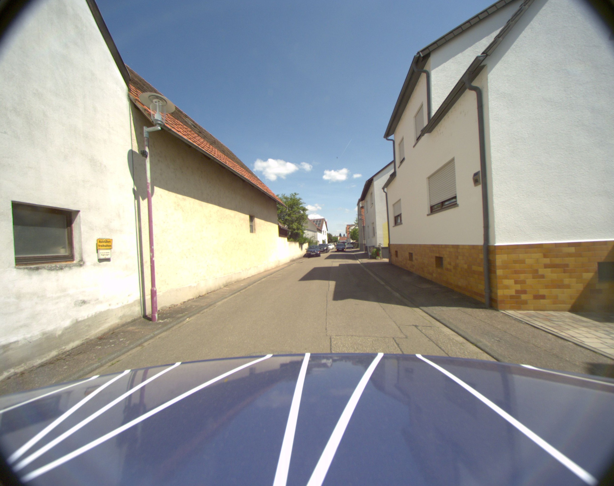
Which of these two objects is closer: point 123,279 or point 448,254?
point 123,279

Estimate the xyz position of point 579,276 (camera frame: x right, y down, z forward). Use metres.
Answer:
(4.98, 0.56, 3.97)

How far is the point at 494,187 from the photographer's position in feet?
14.0

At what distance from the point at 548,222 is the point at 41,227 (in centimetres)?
884

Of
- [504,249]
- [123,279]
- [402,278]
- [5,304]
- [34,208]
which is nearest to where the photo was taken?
[5,304]

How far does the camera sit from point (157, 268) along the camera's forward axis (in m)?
5.59

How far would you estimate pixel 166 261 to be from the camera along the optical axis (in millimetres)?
5884

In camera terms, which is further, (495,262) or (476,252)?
(476,252)

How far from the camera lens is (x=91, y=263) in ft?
13.1

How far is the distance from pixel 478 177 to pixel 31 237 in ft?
26.9

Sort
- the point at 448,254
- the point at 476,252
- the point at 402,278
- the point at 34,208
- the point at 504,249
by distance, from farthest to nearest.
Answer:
the point at 402,278
the point at 448,254
the point at 476,252
the point at 504,249
the point at 34,208

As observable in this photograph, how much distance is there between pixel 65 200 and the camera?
11.9ft

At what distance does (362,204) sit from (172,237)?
1169 inches

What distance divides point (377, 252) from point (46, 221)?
58.8 feet

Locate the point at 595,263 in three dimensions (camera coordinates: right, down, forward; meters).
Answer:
(5.25, 0.32, 3.95)

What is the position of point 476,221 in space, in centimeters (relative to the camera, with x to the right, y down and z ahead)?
(383, -54, 490)

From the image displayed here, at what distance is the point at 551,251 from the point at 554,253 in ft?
0.17

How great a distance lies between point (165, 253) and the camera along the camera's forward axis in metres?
5.88

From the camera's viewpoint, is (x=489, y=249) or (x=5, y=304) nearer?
(x=5, y=304)

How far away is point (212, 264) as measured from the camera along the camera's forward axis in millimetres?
7961

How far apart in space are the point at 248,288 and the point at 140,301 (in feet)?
14.3

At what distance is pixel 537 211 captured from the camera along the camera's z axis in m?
4.11

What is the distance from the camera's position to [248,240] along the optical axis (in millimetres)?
11158
